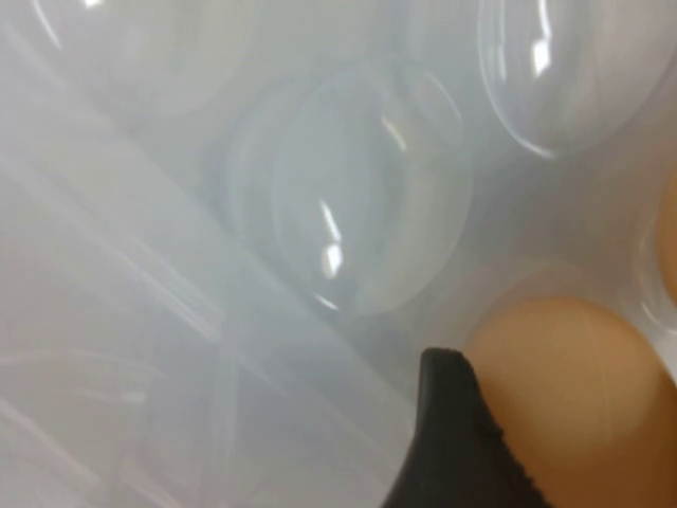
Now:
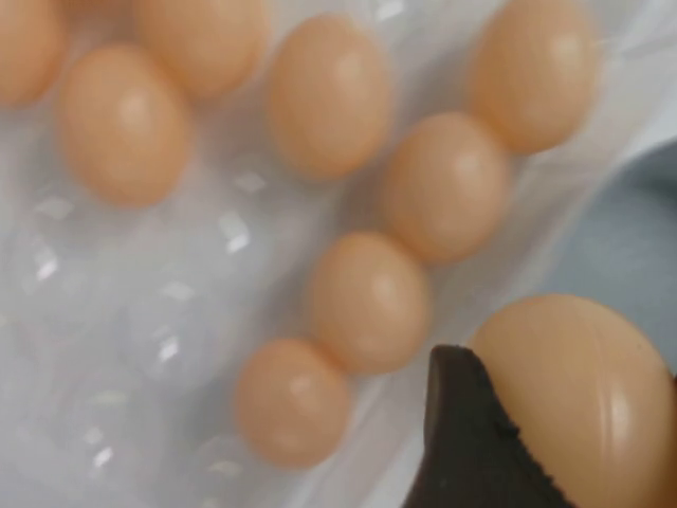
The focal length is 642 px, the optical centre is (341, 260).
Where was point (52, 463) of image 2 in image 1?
[86, 226]
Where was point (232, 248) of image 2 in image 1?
out of view
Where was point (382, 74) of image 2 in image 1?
out of view
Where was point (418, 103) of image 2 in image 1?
out of view
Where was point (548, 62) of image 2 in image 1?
out of view
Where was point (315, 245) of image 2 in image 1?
out of view
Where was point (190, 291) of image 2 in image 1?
out of view
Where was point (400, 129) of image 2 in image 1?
out of view
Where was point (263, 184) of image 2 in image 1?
out of view
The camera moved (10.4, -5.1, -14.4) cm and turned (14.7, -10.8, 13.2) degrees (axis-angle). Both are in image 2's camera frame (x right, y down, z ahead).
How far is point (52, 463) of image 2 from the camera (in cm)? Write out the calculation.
Match in image 1: (86, 226)
Lens distortion: small
Without the rotation = (86, 226) rotated by (-14.7, 10.8, -13.2) degrees = (230, 434)
Parallax in x = 230 - 52 = 178 px
Pixels from centre = 230 - 341 = -111 px
Depth = (focal length * move right - pixels from centre * move ahead) / parallax = (642 * 10.4 - (-111) * (-14.4)) / 178 = (6676.8 - 1598.4) / 178 = 5078.4 / 178 = 28.5 cm
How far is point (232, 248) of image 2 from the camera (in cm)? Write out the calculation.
Match in image 1: out of view, so can't triangulate
Depth by eye ≈ 26.8 cm
